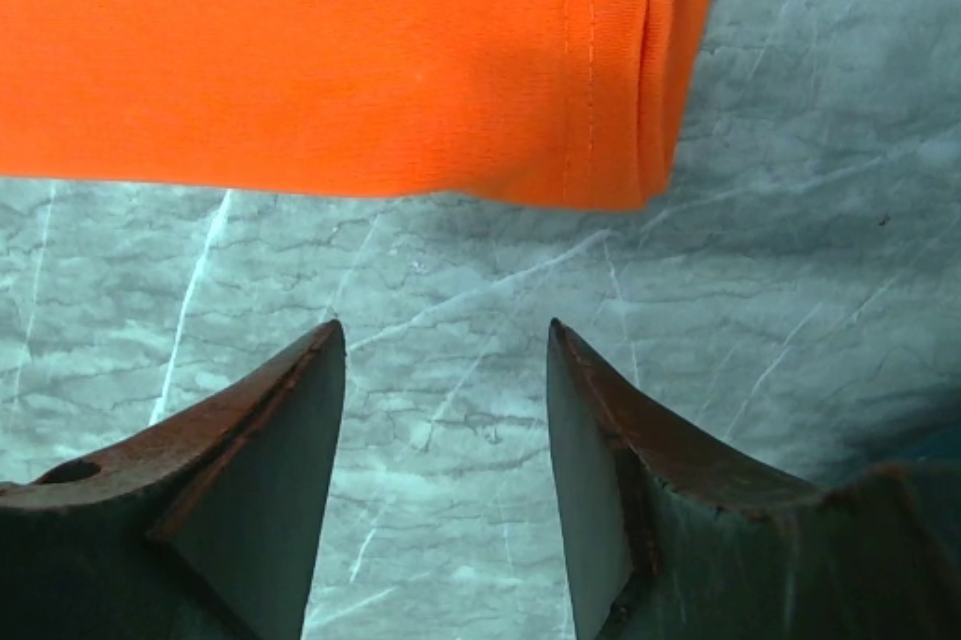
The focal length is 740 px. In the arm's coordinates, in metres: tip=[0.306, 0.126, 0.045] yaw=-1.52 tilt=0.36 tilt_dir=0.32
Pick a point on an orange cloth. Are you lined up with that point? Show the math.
Orange cloth: at (331, 0)
Spot straight below the gripper: (461, 253)
Gap right in the image: about -0.025 m
Gap up in the image: about 0.060 m
Image right, in the arm's axes = (cos(yaw), sin(yaw)) = (cos(-1.52), sin(-1.52)) = (0.051, -0.999)
Image up, in the arm's axes = (-sin(yaw), cos(yaw)) = (0.999, 0.051)
Move = gap right * image right + gap up * image up = -0.025 * (0.051, -0.999) + 0.060 * (0.999, 0.051) = (0.059, 0.028) m
New position = tip + move = (0.306, 0.126) + (0.059, 0.028) = (0.365, 0.154) m
Length of the move = sqrt(0.059^2 + 0.028^2) = 0.065 m
Lined up (within 0.02 m)? 0.065 >= 0.02, so no
